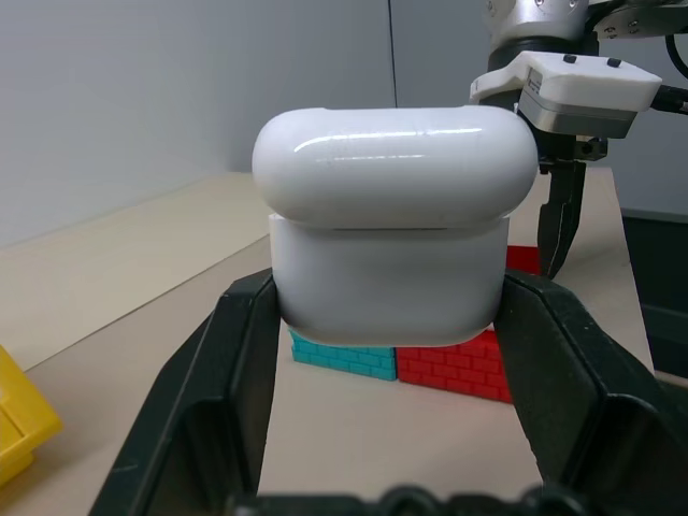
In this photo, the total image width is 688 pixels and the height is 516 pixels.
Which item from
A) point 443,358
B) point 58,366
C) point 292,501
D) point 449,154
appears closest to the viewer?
point 292,501

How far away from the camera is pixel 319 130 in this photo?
0.073 m

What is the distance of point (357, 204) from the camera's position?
0.074 meters

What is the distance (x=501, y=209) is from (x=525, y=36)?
22.5 centimetres

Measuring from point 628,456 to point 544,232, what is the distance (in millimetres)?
244

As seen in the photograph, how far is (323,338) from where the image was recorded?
3.64 inches

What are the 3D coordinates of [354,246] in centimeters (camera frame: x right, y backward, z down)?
(0.2, -8.3, -0.2)

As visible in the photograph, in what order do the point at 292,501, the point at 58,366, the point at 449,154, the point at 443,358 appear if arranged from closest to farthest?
1. the point at 292,501
2. the point at 449,154
3. the point at 443,358
4. the point at 58,366

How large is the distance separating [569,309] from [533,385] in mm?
15

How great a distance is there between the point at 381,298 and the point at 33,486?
216 mm

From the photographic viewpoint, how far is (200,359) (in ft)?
0.210

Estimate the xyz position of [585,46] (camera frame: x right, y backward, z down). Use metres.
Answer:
(0.142, -0.246, -0.125)

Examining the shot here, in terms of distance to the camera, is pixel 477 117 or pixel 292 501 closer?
pixel 292 501

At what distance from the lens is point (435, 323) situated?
8.8 centimetres

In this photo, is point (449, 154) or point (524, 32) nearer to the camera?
point (449, 154)

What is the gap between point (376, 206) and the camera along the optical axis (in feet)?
0.242

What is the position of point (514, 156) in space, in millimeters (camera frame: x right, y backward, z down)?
(28, -71, -17)

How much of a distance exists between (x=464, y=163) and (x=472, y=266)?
22 mm

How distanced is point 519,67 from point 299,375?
0.207m

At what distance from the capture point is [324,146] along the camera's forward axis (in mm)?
71

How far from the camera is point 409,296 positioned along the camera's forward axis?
0.282 feet

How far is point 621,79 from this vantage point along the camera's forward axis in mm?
170

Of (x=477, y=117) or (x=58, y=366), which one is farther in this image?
(x=58, y=366)
